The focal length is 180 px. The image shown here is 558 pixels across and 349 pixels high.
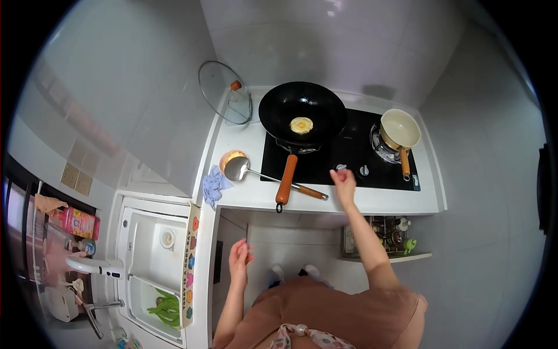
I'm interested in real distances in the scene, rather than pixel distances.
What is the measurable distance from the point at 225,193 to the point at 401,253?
3.040 ft

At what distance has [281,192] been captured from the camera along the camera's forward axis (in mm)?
464

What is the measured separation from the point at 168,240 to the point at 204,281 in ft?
1.45

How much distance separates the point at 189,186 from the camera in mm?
618

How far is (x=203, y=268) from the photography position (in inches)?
21.73

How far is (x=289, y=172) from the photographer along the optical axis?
0.49 m

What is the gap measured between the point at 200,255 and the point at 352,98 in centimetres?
94.2

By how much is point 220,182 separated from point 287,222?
734 mm

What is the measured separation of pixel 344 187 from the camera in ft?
1.69

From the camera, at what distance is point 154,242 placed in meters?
0.78

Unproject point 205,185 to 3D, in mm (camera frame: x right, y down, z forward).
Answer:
(-275, -7, 638)

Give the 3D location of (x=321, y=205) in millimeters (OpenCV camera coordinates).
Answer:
(154, 63, 628)

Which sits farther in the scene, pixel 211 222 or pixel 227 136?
pixel 227 136

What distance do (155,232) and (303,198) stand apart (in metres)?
0.81

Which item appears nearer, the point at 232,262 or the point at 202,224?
the point at 232,262

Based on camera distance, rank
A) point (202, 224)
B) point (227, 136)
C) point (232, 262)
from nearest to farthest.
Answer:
1. point (232, 262)
2. point (202, 224)
3. point (227, 136)

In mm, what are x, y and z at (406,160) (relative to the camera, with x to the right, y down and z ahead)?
(463, -97, 526)

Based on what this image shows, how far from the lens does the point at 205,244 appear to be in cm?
58.5

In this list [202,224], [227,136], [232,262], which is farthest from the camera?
[227,136]

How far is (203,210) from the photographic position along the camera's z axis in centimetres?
63.2

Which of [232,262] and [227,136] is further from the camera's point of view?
[227,136]

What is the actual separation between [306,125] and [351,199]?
0.34 m

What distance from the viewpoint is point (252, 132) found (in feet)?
2.44
